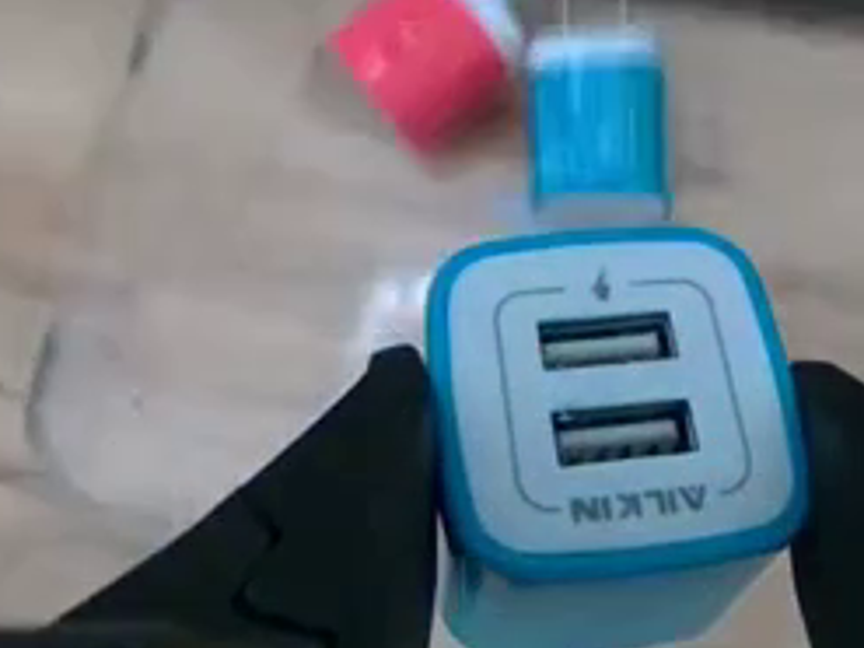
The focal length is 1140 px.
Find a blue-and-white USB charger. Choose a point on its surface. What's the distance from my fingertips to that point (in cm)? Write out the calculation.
Where the fingertips would meet: pixel (616, 408), depth ~ 10.9 cm
Blue-and-white USB charger: pixel (620, 429), depth ~ 10.0 cm
Forward = object depth - fingertip depth = 10.0 - 10.9 = -0.9 cm
Right of the fingertips ~ 0.0 cm
Down from the fingertips ~ 0.0 cm
Distance = sqrt(forward**2 + right**2 + down**2) = sqrt((-0.9)**2 + 0.0**2 + 0.0**2) = 0.9 cm
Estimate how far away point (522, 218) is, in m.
0.262
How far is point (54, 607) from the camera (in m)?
0.253
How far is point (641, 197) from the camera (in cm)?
23.2
